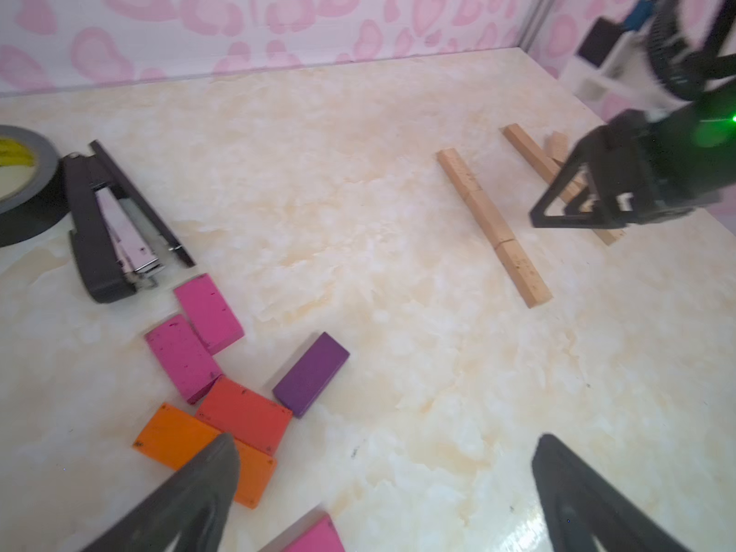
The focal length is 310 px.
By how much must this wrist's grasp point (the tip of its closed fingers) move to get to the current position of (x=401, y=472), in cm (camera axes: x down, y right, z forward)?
(9.2, 2.1, 14.2)

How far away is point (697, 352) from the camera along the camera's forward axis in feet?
1.11

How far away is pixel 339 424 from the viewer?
0.815 ft

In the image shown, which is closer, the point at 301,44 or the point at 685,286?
the point at 685,286

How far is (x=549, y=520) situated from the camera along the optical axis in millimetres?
85

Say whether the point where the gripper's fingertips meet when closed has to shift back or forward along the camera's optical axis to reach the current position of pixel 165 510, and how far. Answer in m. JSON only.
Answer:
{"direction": "back", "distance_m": 0.026}

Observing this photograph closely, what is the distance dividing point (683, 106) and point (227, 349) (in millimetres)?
361

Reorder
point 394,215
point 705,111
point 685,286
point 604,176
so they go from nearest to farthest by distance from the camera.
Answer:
point 705,111 → point 604,176 → point 394,215 → point 685,286

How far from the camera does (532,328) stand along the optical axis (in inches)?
12.53

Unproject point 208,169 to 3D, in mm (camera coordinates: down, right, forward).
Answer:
(-110, -175, 351)

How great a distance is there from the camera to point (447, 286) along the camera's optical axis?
32.8 centimetres

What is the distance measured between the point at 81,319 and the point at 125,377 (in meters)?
0.06

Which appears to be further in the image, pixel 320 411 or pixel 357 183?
pixel 357 183

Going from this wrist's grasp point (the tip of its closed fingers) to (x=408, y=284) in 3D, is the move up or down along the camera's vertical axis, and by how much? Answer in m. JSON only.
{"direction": "up", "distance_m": 0.042}

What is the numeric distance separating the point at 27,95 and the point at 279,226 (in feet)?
1.13

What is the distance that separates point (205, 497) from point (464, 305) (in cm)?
27.8

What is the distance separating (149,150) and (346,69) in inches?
12.26

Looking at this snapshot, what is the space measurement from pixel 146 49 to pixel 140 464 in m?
0.45

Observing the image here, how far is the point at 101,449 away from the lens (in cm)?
21.9

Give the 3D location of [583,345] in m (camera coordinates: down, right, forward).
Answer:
(0.070, 0.233, 0.319)

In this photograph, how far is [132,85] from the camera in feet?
1.36

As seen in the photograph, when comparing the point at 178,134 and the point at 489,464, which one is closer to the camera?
the point at 489,464

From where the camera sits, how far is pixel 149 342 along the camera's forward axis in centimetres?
24.2

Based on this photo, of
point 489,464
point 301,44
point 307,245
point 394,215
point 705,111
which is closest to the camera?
point 705,111

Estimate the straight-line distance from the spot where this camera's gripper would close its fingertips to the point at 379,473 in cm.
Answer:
16.7

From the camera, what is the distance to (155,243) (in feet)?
0.97

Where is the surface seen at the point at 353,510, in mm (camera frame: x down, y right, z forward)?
(157, -9, 223)
